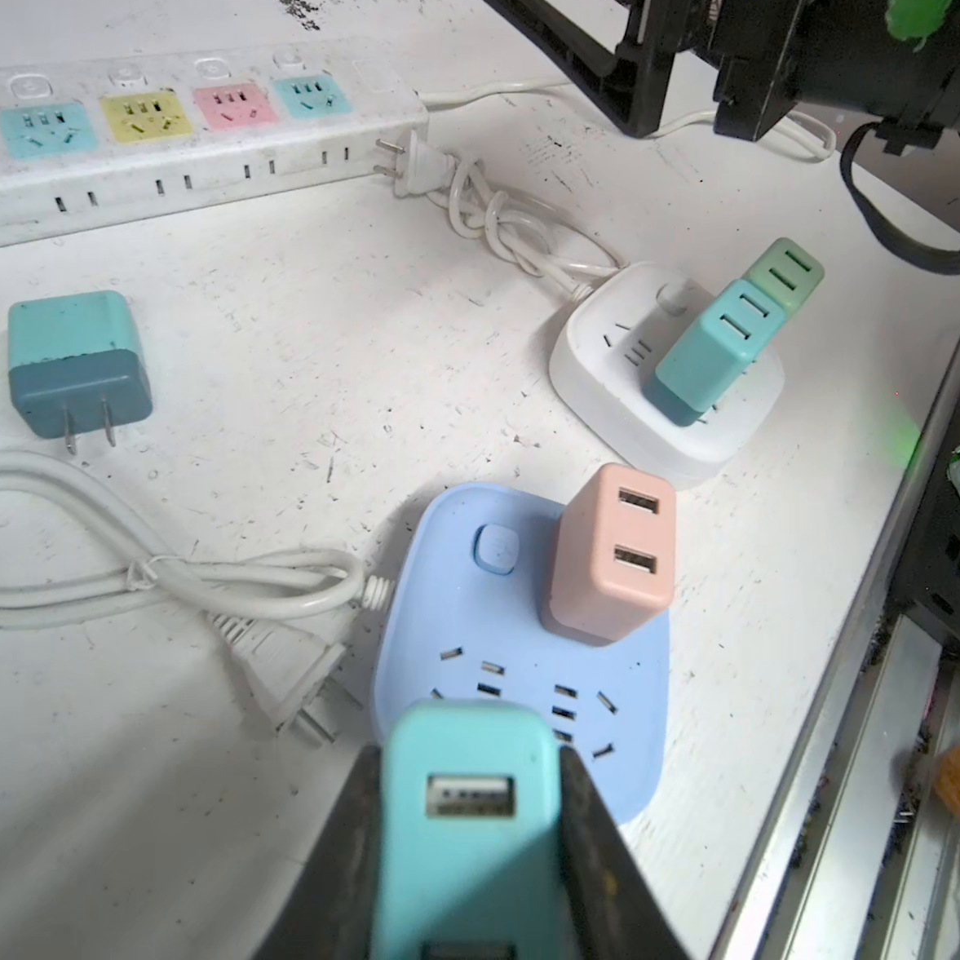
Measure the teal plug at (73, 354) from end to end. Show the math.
Actual size ≈ 5.0 cm
Endpoints: (64, 296), (87, 431)
Size in pixels = √((87 - 64)² + (431 - 296)²) = 137 px
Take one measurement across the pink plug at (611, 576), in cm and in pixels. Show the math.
Actual size ≈ 5.4 cm
Endpoints: (597, 645), (635, 470)
Size in pixels = √((635 - 597)² + (645 - 470)²) = 179 px
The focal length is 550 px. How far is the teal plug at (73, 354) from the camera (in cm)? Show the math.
Distance = focal length · actual size / size in pixels = 550 · 5.0 / 137 = 20.1 cm
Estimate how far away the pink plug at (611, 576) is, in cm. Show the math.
Distance = focal length · actual size / size in pixels = 550 · 5.4 / 179 = 16.6 cm
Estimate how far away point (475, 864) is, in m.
0.074
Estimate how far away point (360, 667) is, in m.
0.198
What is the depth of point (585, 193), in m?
0.361
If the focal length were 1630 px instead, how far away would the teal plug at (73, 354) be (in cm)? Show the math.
Distance = focal length · actual size / size in pixels = 1630 · 5.0 / 137 = 59.5 cm
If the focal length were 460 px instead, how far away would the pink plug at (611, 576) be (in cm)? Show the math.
Distance = focal length · actual size / size in pixels = 460 · 5.4 / 179 = 13.9 cm
